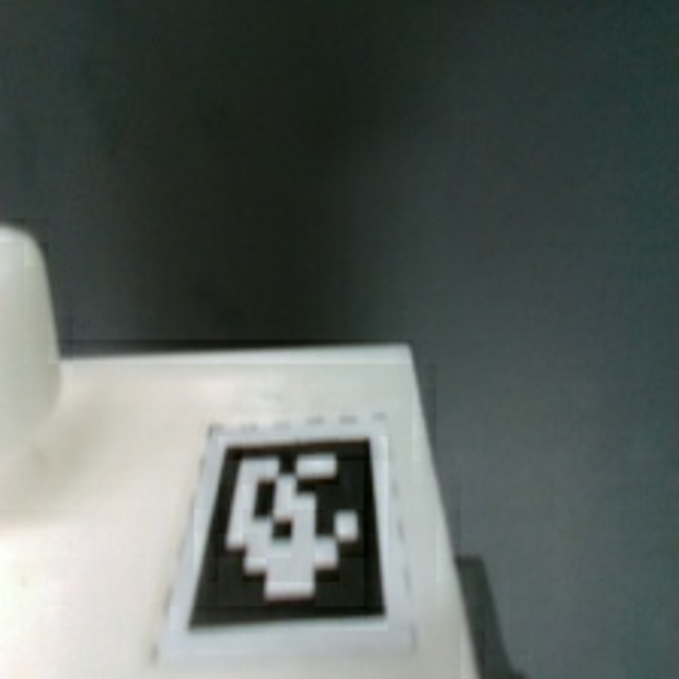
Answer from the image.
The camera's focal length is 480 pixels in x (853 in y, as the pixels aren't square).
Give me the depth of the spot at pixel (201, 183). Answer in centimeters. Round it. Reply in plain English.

Seen from the camera, the spot at pixel (201, 183) lies at a depth of 13 cm.

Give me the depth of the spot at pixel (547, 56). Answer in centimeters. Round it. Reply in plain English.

Seen from the camera, the spot at pixel (547, 56) lies at a depth of 12 cm.

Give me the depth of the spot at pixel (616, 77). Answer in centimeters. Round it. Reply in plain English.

Seen from the camera, the spot at pixel (616, 77) lies at a depth of 12 cm.

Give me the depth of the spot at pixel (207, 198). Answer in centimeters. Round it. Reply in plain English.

Seen from the camera, the spot at pixel (207, 198) lies at a depth of 13 cm.

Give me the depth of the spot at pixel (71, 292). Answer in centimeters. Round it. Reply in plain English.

Seen from the camera, the spot at pixel (71, 292) lies at a depth of 14 cm.

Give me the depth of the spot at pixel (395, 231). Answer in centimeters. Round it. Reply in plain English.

Seen from the camera, the spot at pixel (395, 231) lies at a depth of 13 cm.

